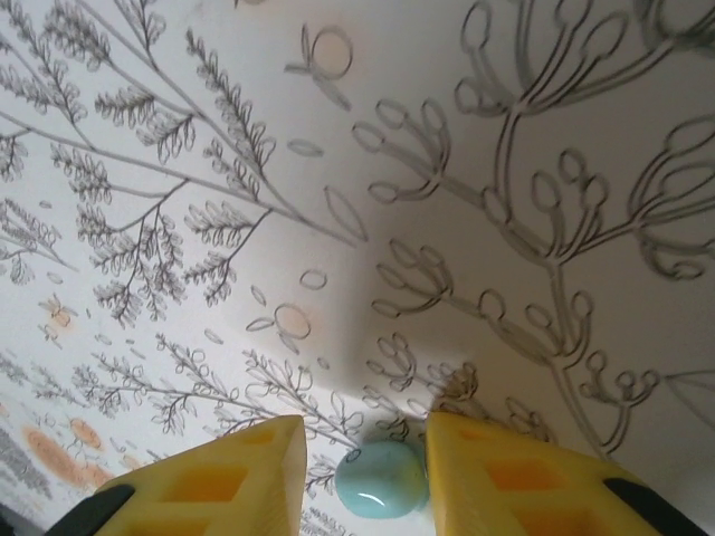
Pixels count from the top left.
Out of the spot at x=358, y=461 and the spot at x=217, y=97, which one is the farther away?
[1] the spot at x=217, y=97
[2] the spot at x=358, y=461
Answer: 2
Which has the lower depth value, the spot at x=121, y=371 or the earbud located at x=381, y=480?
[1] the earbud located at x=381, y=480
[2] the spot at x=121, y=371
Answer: 1
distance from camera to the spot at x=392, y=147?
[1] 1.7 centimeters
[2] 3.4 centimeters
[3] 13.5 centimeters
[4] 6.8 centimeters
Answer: 4
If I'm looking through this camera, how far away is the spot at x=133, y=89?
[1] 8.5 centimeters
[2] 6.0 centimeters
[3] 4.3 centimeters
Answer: 1
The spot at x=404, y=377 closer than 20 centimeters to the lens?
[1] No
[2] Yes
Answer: 2
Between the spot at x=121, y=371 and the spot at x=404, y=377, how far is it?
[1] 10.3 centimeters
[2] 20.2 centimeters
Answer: 1
